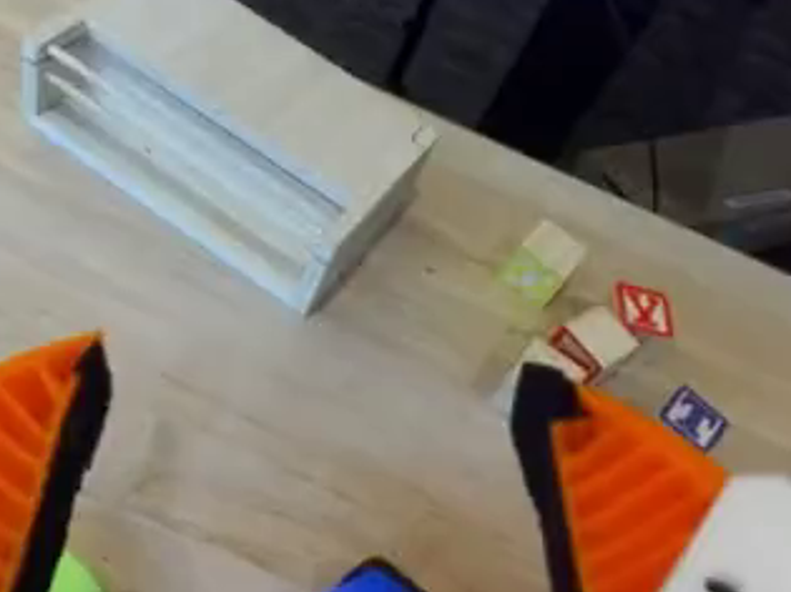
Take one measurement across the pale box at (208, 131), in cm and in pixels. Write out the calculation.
Real span ≈ 12.1 cm
Endpoints: (153, 214), (277, 28)
Span in the image = √((277 − 153)² + (214 − 28)²) = 224 px
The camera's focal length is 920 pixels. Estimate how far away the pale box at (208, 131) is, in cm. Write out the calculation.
Depth = focal length × real span ÷ span in the image = 920 × 12.1 ÷ 224 = 49.7 cm
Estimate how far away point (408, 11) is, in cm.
212.7
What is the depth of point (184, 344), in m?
0.433
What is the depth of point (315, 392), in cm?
43.5
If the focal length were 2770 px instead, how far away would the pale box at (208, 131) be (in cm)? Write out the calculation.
Depth = focal length × real span ÷ span in the image = 2770 × 12.1 ÷ 224 = 149.6 cm
